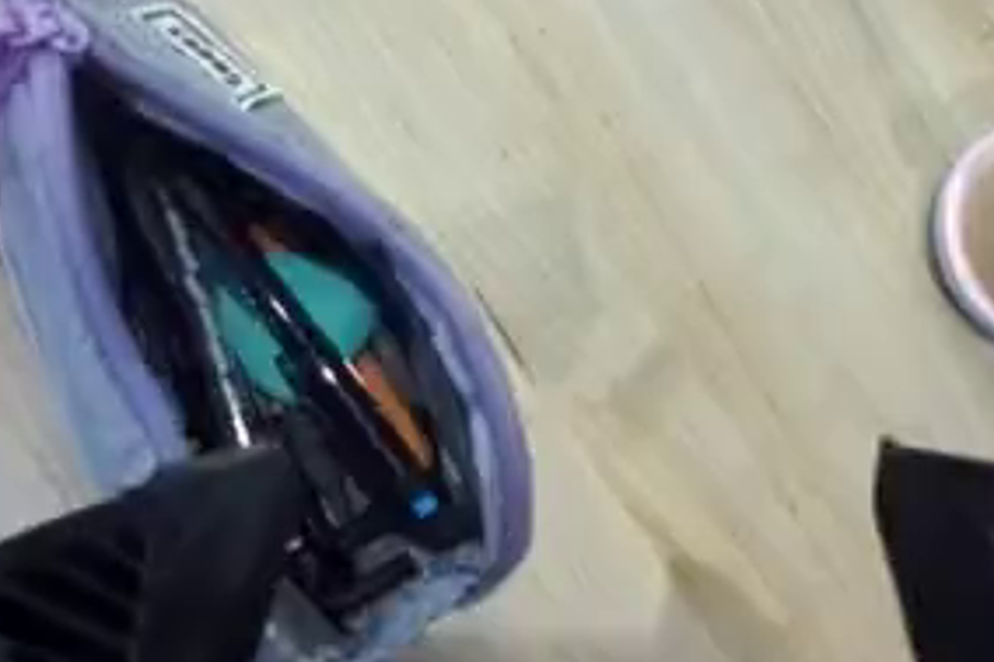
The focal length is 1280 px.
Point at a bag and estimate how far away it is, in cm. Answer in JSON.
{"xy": [194, 236], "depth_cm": 35.0}
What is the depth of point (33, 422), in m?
0.37
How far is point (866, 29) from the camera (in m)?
0.46
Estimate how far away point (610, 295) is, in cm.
41.7
